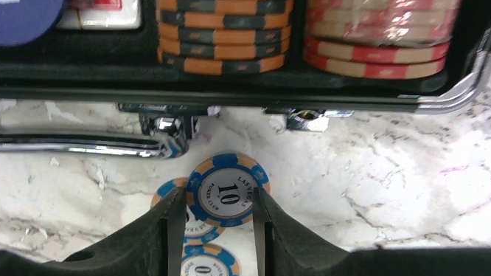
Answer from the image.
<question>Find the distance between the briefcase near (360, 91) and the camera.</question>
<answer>9.6 centimetres</answer>
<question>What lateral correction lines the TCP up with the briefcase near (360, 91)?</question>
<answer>right by 4.4 centimetres</answer>
